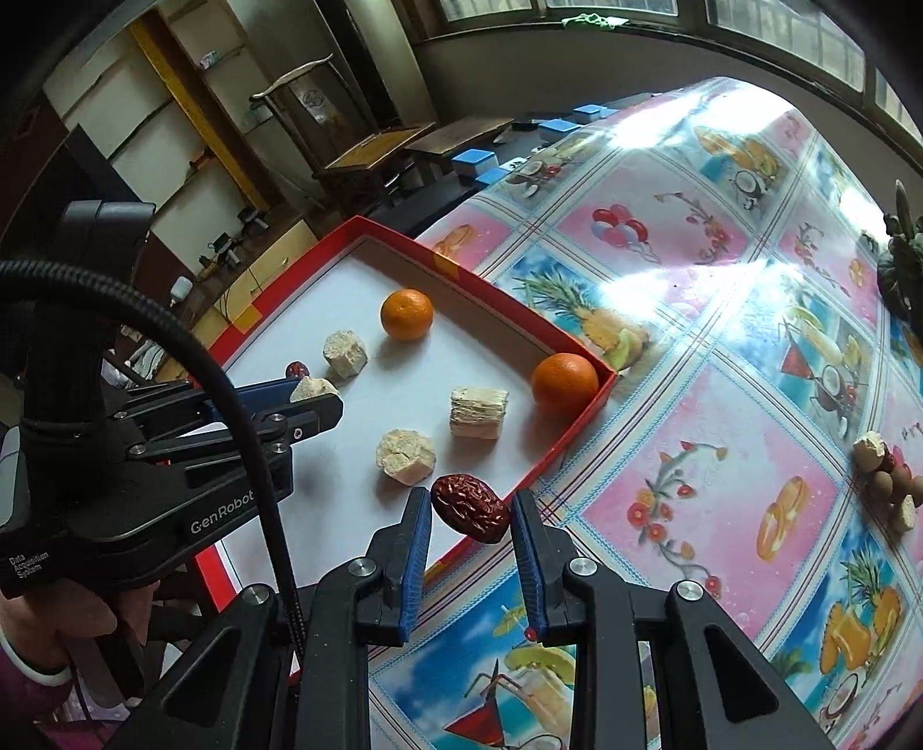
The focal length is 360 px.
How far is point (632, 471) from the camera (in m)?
0.17
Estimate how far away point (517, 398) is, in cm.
20.0
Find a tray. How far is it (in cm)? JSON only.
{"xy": [485, 340], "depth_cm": 22.1}
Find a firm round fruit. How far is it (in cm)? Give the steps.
Location: (408, 308)
Edge pixels: (380, 314), (433, 314)
Span in pixels = 433 - 380 = 53 px
True span ≈ 3.3 cm
Distance from the camera = focal length * true span / span in pixels = 360 * 3.3 / 53 = 22.4 cm
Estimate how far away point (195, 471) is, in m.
0.09
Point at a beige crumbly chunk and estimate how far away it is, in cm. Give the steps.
Location: (405, 454)
Edge pixels: (379, 443), (433, 468)
Span in pixels = sqrt((433 - 379)^2 + (468 - 443)^2) = 60 px
True span ≈ 3.2 cm
Distance from the camera = focal length * true span / span in pixels = 360 * 3.2 / 60 = 19.2 cm
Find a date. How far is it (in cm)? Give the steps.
Location: (466, 503)
Edge pixels: (457, 530), (483, 481)
Span in pixels = sqrt((483 - 457)^2 + (530 - 481)^2) = 55 px
True span ≈ 1.9 cm
Distance from the camera = focal length * true span / span in pixels = 360 * 1.9 / 55 = 12.4 cm
